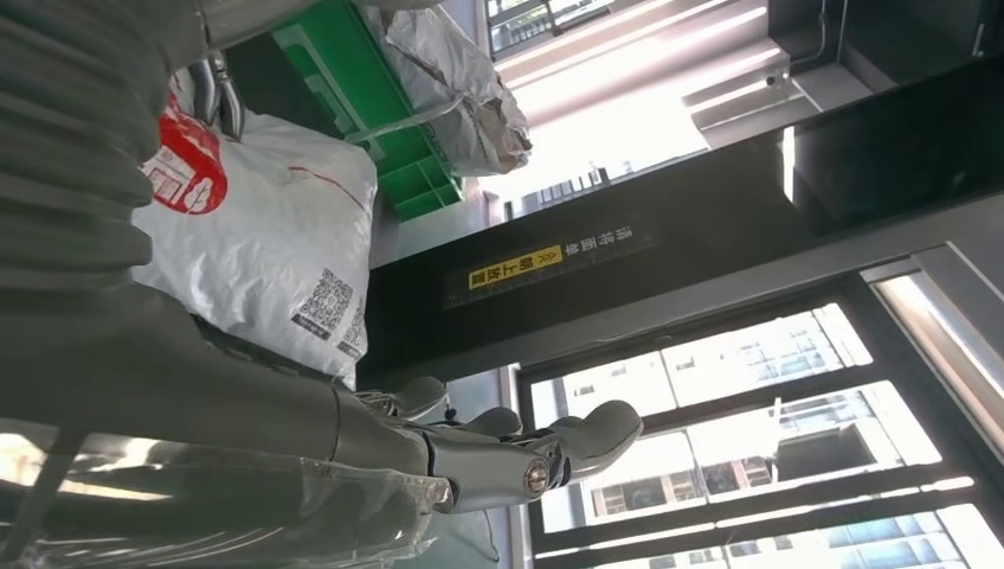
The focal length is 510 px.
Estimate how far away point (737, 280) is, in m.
0.383
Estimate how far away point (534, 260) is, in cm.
46.8
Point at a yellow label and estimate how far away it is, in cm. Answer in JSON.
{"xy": [545, 257], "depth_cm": 46.5}
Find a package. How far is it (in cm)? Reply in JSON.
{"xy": [444, 68], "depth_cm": 54.1}
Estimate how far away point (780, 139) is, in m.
0.439
